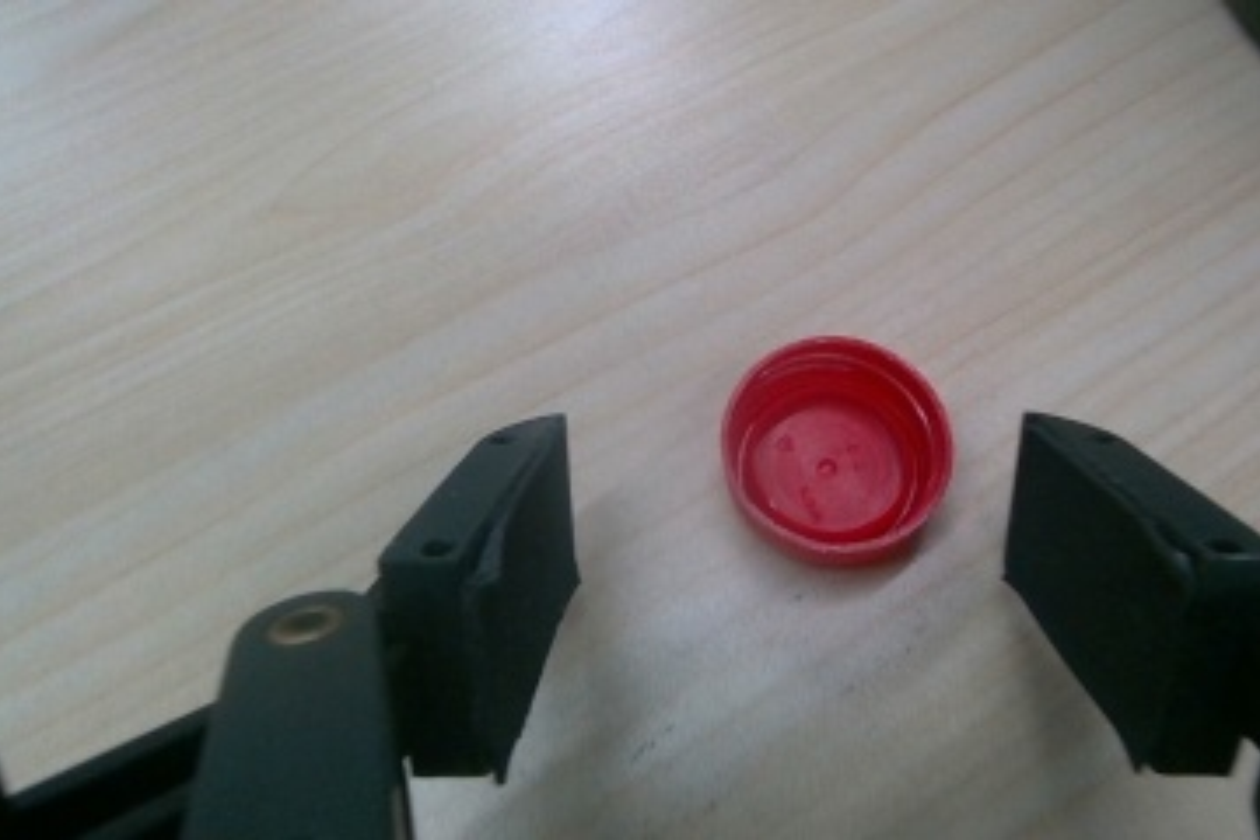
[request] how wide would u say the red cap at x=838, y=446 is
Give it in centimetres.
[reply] 3.3 cm
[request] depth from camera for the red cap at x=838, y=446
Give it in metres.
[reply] Close to 0.118 m.
